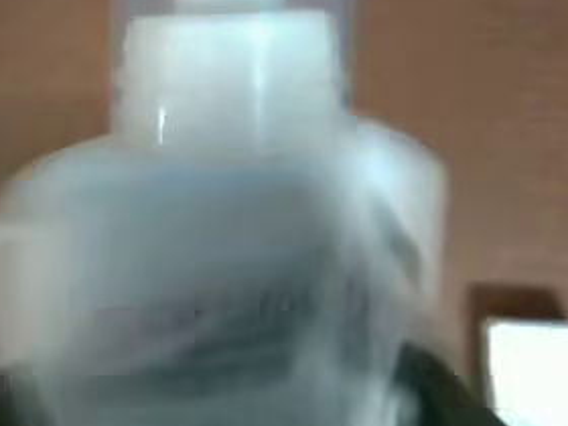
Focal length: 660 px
<question>If I'm looking through this camera, how far away is the white box @ (x=536, y=388)?</question>
<answer>0.398 meters.</answer>
<question>Give the depth of the spot at (x=457, y=311) relative to the camera.</question>
<answer>0.423 meters.</answer>
<question>How distant is the spot at (x=493, y=187) from the white box @ (x=536, y=388)?</question>
<answer>0.116 meters.</answer>
<question>Depth estimate for the spot at (x=3, y=356), please.</question>
<answer>0.428 meters.</answer>
<question>From where this photo was taken, how far away is the spot at (x=536, y=341)?</question>
<answer>0.396 meters.</answer>
<question>Checking: how far is the spot at (x=493, y=187) from my camera right now?</question>
<answer>0.422 meters.</answer>
<question>What's the depth to the spot at (x=502, y=319)?</question>
<answer>0.422 meters.</answer>
<question>Tell me the distance from the viewpoint to the spot at (x=479, y=321).</question>
<answer>0.423 meters.</answer>
